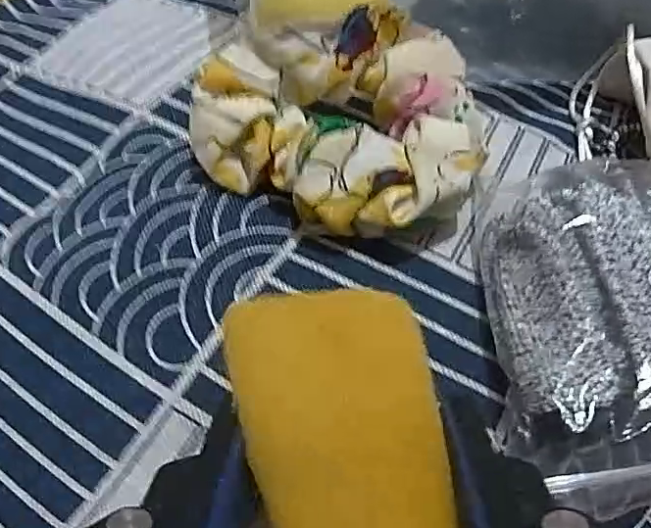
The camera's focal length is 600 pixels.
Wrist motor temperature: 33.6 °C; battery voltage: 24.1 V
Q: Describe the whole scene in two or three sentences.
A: A yellow sponge-like block sits between the dark gripper fingers at the bottom of the view. Behind it, a cream and yellow patterned scrunchie lies on a navy and white fabric with stripes and wave-like arcs. On the right is a clear bag holding something grey and textured.
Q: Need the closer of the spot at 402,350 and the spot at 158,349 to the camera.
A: the spot at 402,350
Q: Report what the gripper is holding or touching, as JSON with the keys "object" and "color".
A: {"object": "sponge-like block", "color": "yellow"}
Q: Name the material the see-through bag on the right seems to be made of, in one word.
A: Plastic
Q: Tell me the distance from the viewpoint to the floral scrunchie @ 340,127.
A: around 170 mm
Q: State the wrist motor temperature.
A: 33.6 °C
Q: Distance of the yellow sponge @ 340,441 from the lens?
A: around 103 mm
